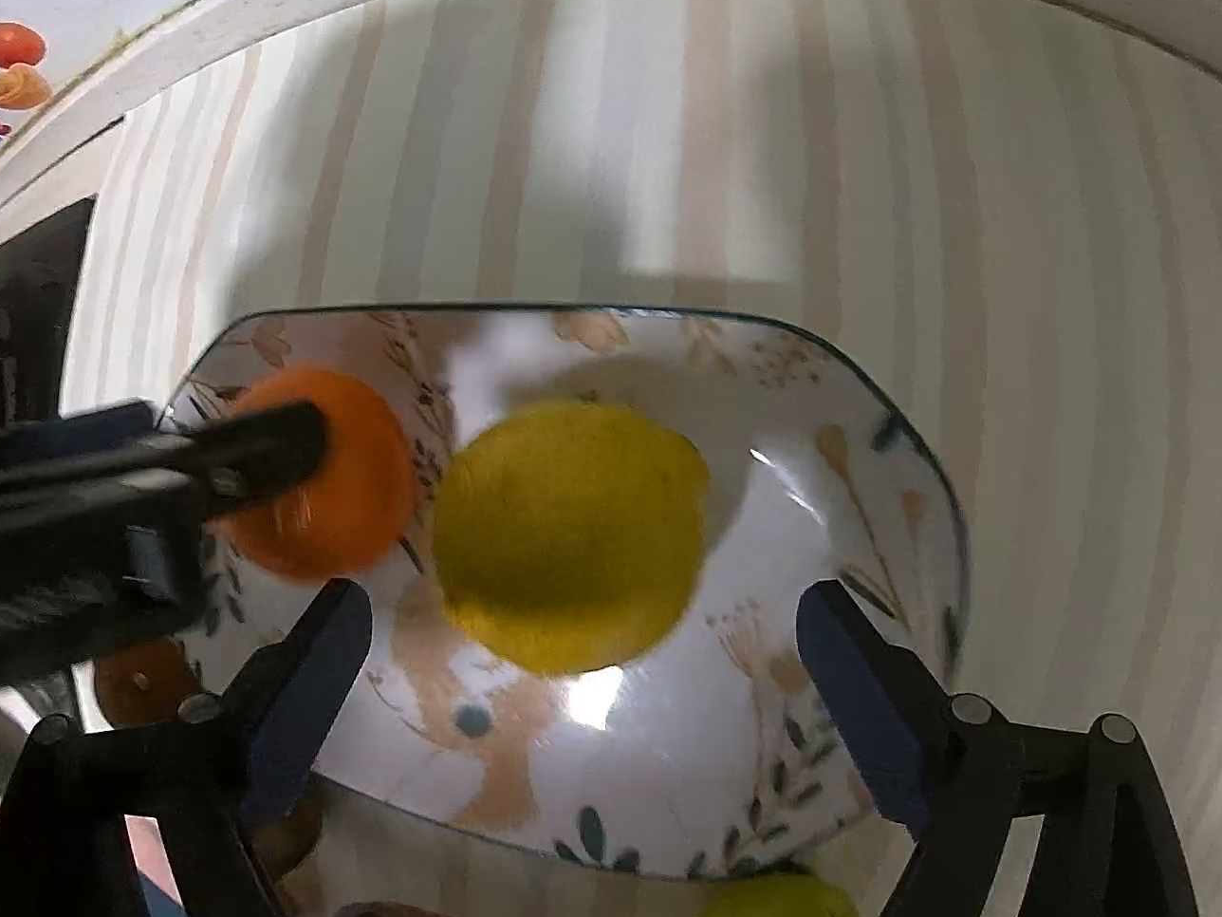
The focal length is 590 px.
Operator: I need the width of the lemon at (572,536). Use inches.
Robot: About 2.2in across.
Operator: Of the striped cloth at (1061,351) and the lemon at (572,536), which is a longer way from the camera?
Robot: I think the striped cloth.
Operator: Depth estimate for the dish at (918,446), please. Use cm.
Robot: Maybe 12.0cm.
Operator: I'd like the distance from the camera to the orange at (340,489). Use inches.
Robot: About 5.5in.
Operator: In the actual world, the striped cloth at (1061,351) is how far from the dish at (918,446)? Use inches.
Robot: They're about 2.9in apart.
